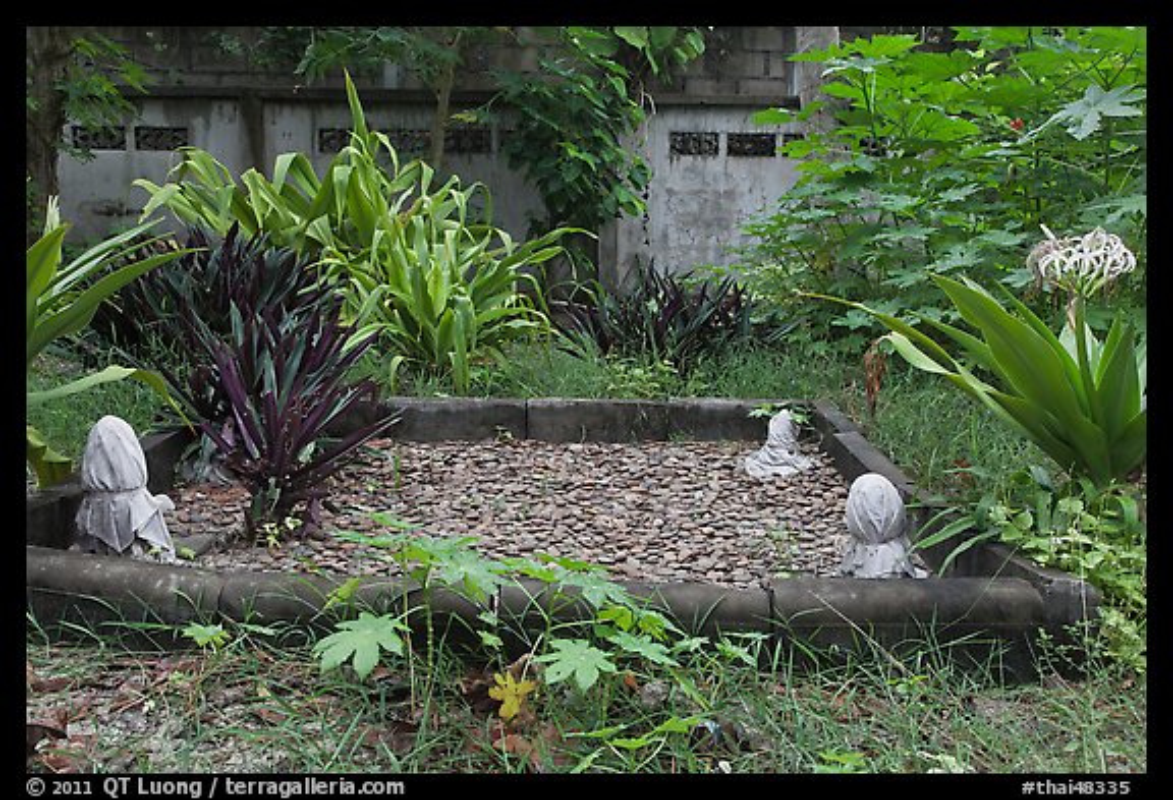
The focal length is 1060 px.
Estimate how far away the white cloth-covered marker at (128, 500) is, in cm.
244.7
